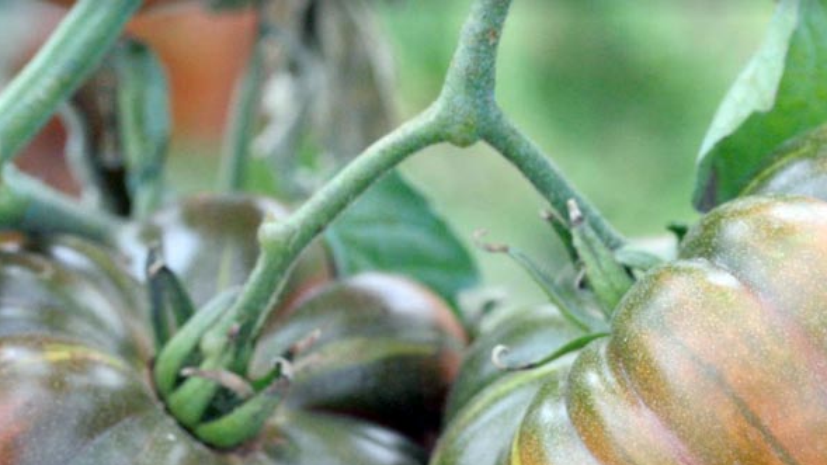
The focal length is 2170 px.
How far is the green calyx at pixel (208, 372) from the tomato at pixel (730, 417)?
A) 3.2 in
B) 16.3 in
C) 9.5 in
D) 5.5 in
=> A) 3.2 in
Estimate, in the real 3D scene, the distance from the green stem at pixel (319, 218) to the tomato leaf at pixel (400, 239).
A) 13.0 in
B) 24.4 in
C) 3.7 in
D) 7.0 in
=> C) 3.7 in
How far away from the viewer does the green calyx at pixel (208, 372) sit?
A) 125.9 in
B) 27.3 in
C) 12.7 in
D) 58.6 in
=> C) 12.7 in
